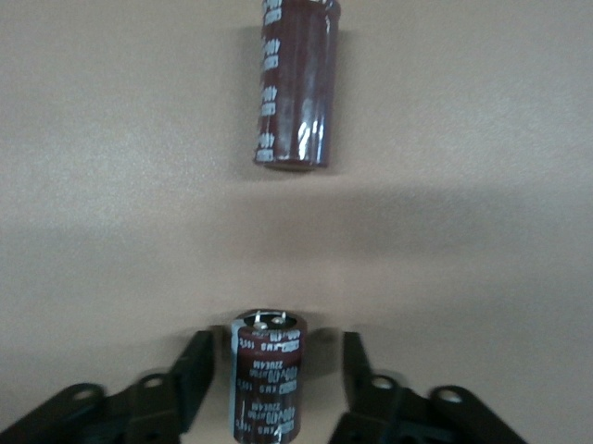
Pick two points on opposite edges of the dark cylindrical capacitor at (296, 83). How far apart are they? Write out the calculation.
Actual span ≈ 2.6 cm
Edge pixels: (262, 82), (333, 86)
Span in the image = sqrt((333 - 262)^2 + (86 - 82)^2) = 71 px
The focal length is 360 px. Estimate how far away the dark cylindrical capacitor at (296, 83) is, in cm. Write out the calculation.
Distance = focal length * actual span / span in the image = 360 * 2.6 / 71 = 13.2 cm
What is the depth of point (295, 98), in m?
0.13
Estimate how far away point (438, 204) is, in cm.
16.0
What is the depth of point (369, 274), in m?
0.16
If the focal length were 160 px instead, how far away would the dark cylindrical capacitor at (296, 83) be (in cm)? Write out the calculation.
Distance = focal length * actual span / span in the image = 160 * 2.6 / 71 = 5.9 cm
